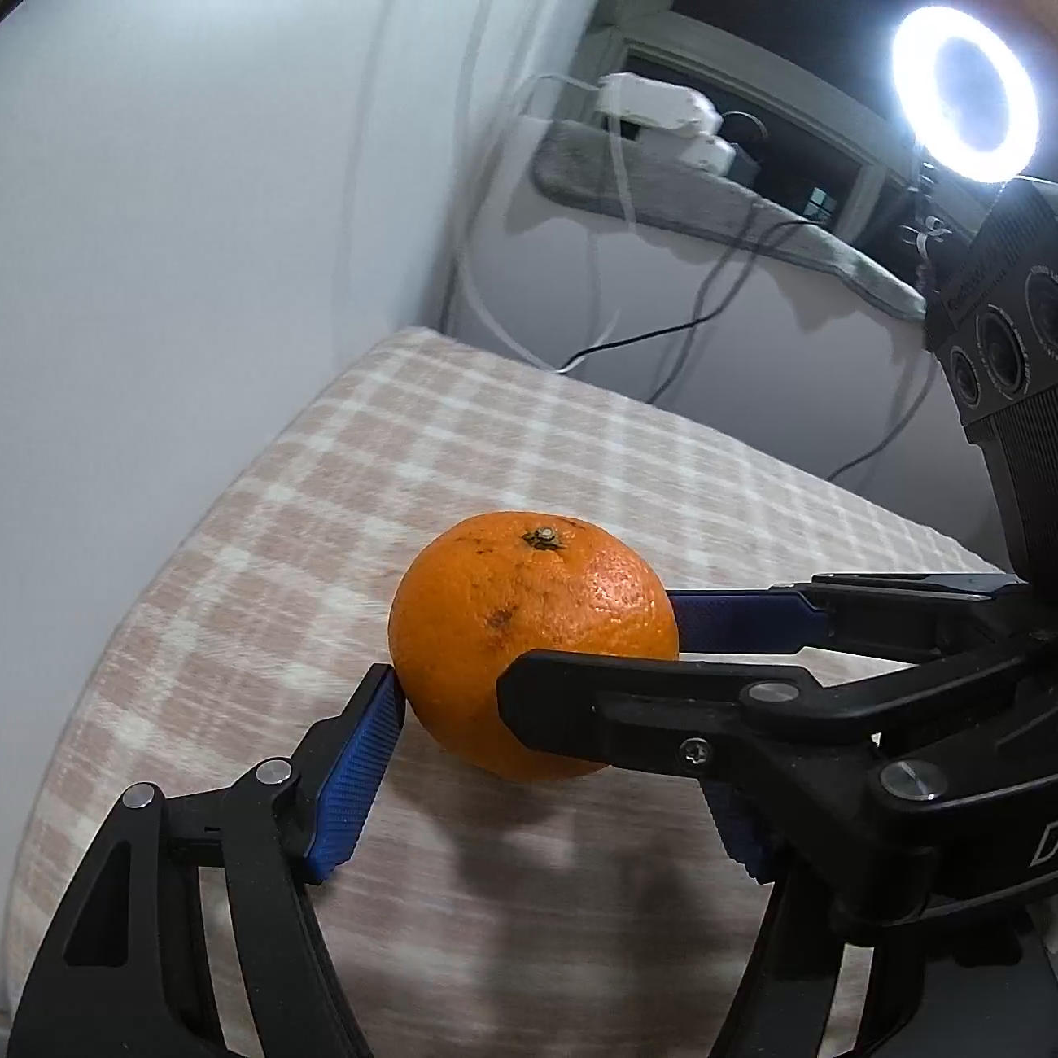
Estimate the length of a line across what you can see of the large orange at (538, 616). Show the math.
Actual size ≈ 6.1 cm
Opposite edges: (448, 748), (600, 528)
Apparent size = √((600 - 448)² + (748 - 528)²) = 267 px
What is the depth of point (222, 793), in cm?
6.6
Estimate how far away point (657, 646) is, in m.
0.106
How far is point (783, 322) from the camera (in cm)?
44.1
